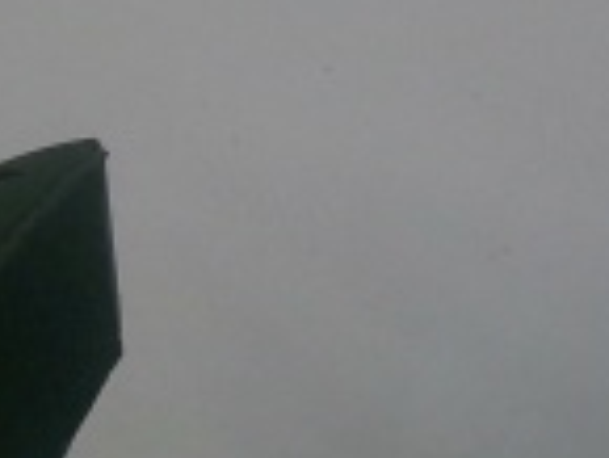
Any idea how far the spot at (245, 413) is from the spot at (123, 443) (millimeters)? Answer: 22 mm
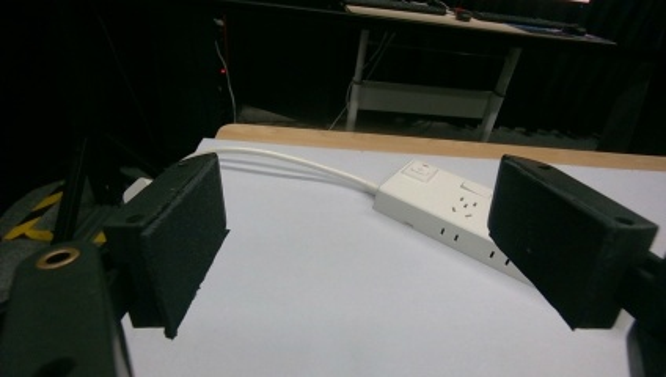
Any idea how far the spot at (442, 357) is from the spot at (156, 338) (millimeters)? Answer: 178 mm
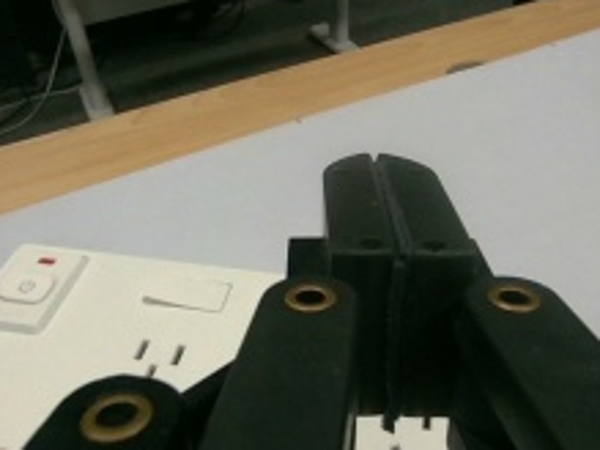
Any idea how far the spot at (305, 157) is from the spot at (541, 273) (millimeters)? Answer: 137 mm
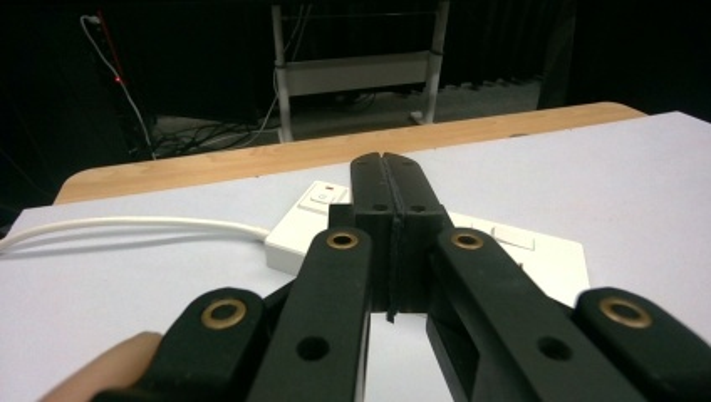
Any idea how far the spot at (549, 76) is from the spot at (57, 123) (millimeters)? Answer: 1775 mm
